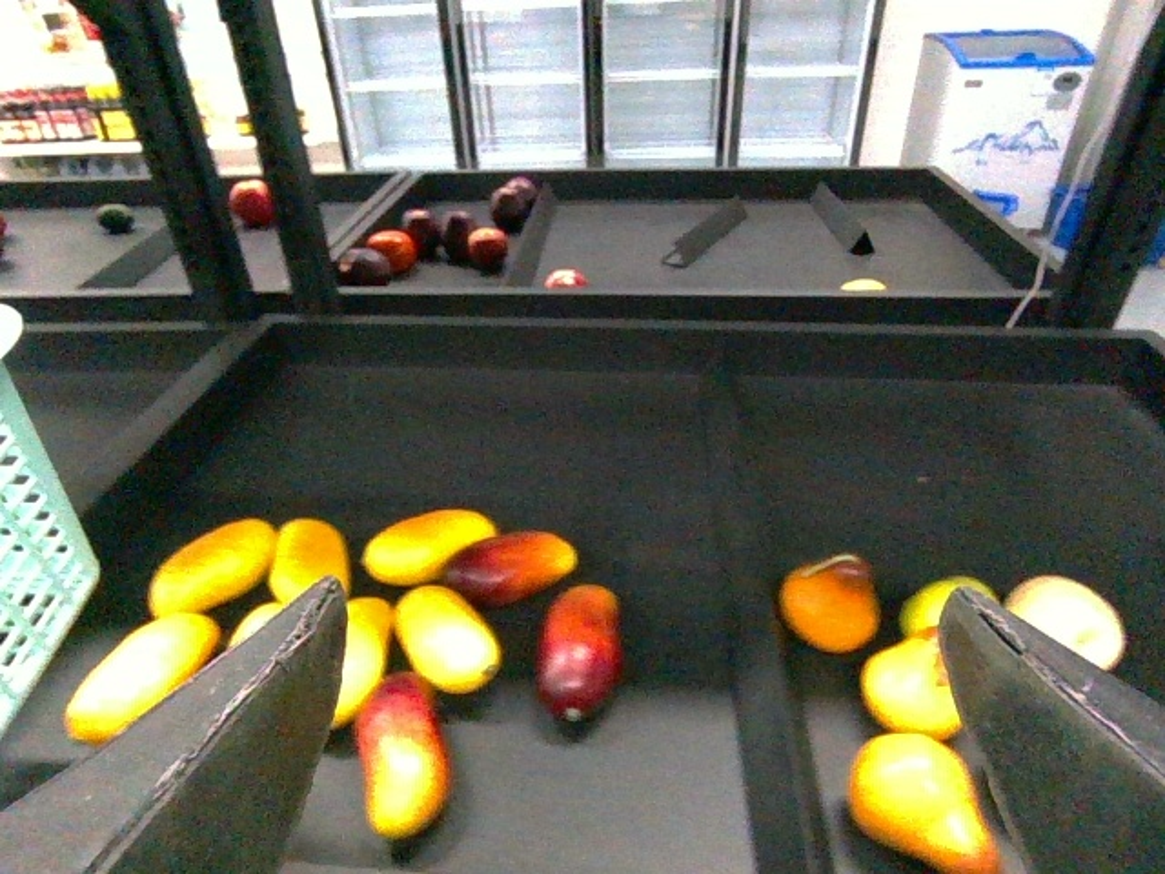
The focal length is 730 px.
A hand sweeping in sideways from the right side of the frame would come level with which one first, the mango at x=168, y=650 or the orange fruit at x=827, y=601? the orange fruit
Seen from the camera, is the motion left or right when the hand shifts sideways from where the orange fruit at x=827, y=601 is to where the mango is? left
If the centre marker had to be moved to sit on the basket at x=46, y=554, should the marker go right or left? left
